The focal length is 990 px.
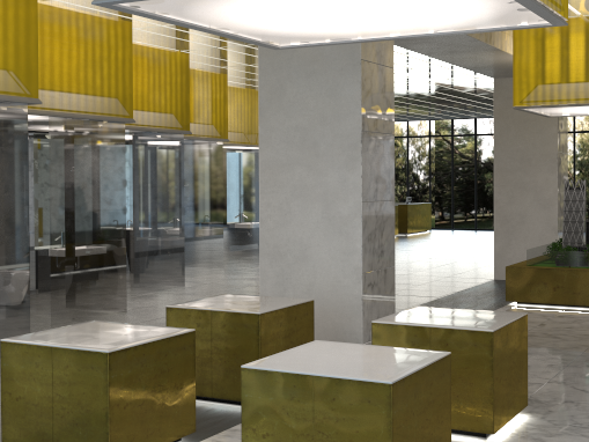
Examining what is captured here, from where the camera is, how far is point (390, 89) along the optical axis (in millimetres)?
15150

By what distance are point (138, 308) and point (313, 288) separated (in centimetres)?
705

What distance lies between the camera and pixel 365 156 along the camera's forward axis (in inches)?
560

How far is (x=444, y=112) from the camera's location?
160 feet

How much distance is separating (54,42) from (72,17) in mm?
721

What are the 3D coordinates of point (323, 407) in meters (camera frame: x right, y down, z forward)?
(0.20, 1.46, 7.85)

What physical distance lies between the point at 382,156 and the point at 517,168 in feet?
42.6

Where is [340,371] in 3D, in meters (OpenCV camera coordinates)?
(0.34, 1.19, 7.96)

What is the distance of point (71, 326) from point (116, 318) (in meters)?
8.94

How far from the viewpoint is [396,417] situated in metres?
7.70

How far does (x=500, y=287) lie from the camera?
25383mm

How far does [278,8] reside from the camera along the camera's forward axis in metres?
8.51

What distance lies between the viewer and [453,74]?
31.1 meters

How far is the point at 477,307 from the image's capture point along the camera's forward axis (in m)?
21.4

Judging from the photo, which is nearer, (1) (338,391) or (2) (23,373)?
(1) (338,391)

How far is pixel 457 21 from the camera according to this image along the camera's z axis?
31.1 ft

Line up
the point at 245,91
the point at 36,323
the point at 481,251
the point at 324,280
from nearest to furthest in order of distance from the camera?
the point at 324,280 < the point at 36,323 < the point at 245,91 < the point at 481,251

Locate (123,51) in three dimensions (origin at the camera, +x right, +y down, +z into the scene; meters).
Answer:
(-3.41, -3.39, 19.40)

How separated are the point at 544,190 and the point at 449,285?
12.0 ft

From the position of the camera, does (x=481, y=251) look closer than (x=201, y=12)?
No

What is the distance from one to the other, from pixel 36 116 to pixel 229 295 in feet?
24.4

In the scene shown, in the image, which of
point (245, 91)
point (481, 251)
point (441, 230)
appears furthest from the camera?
point (441, 230)
